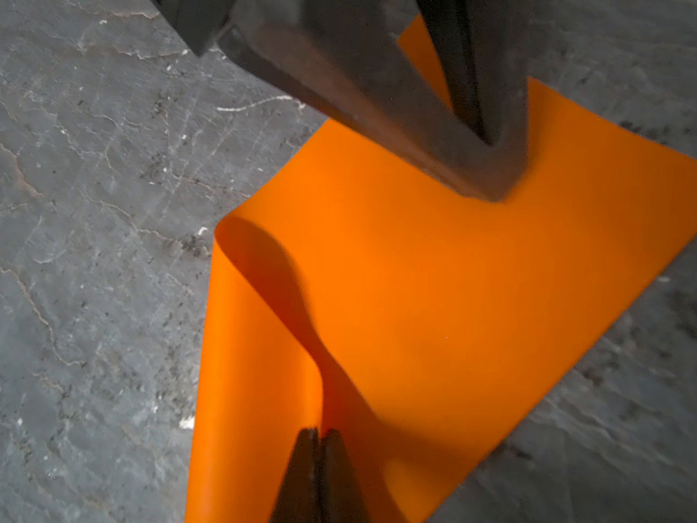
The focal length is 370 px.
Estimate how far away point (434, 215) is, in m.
0.110
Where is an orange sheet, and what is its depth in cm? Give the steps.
Location: (407, 307)
Edge pixels: (265, 187), (516, 425)
Span in pixels = √((516 − 265)² + (425 − 187)²) = 346 px
Real span ≈ 9.9 cm
Distance = focal length × real span ÷ span in pixels = 370 × 9.9 ÷ 346 = 10.6 cm
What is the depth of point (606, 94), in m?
0.106
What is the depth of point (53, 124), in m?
0.181
